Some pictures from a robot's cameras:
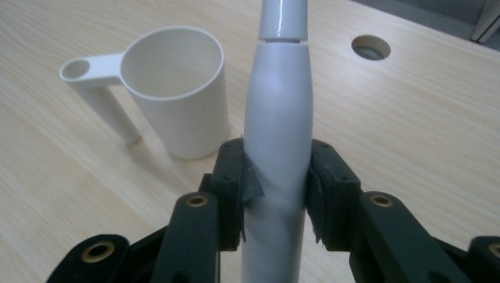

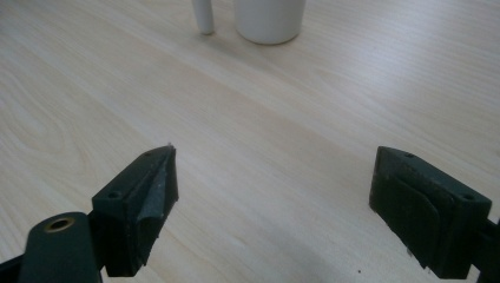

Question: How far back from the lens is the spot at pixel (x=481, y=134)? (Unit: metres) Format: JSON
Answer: {"estimate_m": 0.194}

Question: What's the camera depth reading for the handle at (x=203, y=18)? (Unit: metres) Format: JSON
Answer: {"estimate_m": 0.257}

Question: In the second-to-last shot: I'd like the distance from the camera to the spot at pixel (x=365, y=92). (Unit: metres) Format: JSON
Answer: {"estimate_m": 0.304}

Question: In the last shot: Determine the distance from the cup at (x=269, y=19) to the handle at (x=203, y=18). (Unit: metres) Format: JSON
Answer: {"estimate_m": 0.069}

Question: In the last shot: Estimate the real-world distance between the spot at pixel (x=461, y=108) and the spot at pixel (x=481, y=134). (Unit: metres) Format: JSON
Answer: {"estimate_m": 0.028}

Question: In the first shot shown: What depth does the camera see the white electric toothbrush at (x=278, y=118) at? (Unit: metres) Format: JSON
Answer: {"estimate_m": 0.082}

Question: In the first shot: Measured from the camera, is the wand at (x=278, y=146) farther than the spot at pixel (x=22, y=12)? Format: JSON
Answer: {"estimate": false}

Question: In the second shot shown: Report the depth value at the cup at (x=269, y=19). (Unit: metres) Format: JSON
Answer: {"estimate_m": 0.235}

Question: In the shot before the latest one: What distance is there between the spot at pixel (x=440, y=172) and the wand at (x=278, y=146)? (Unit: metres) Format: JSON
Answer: {"estimate_m": 0.247}

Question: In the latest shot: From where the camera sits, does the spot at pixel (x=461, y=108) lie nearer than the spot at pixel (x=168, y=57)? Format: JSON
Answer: {"estimate": true}

